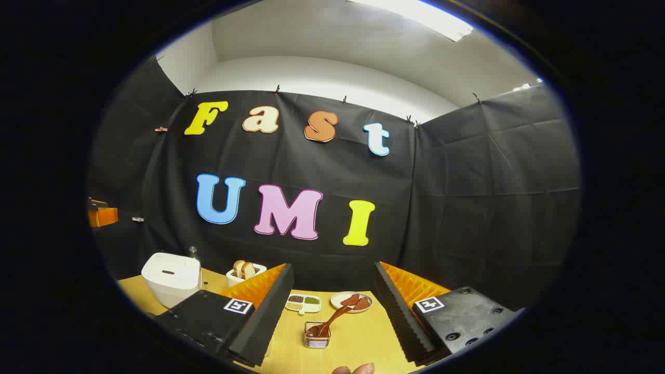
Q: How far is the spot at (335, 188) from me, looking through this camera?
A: I'd estimate 958 millimeters.
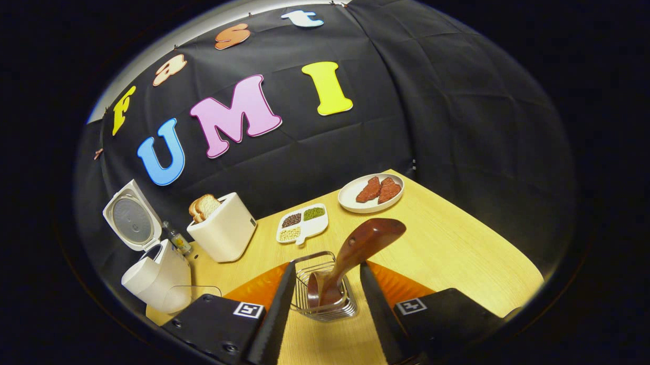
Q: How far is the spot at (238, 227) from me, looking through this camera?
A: I'd estimate 453 millimeters.
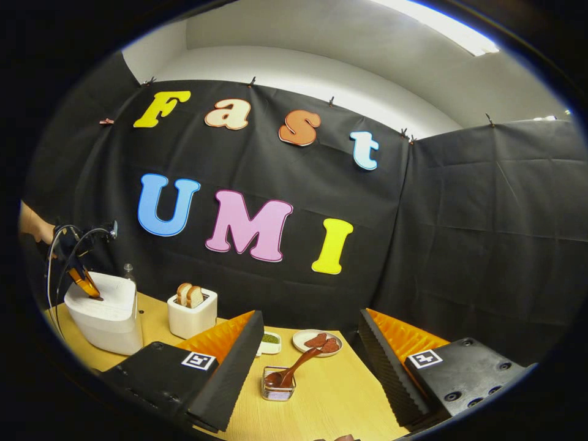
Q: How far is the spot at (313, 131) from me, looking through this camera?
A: I'd estimate 950 millimeters.
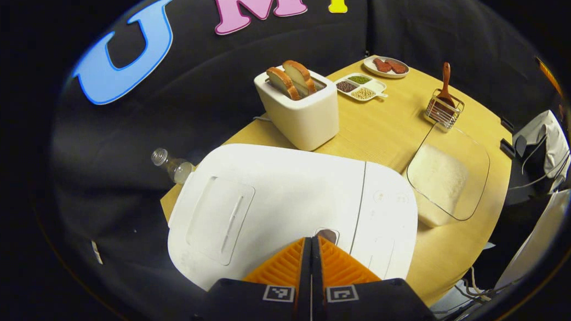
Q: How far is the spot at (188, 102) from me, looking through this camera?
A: I'd estimate 435 millimeters.
